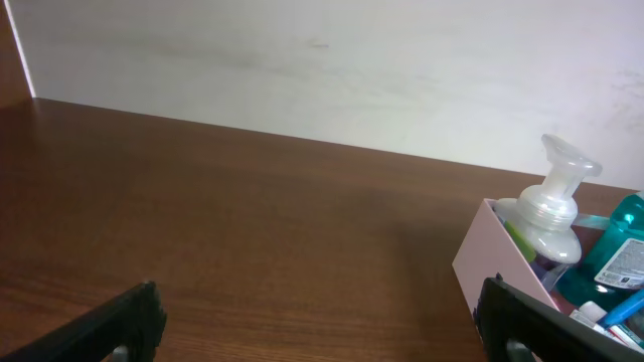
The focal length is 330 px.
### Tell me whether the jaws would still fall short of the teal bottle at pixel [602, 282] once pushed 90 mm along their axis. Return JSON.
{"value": true}

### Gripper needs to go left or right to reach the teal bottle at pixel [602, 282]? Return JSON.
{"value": "right"}

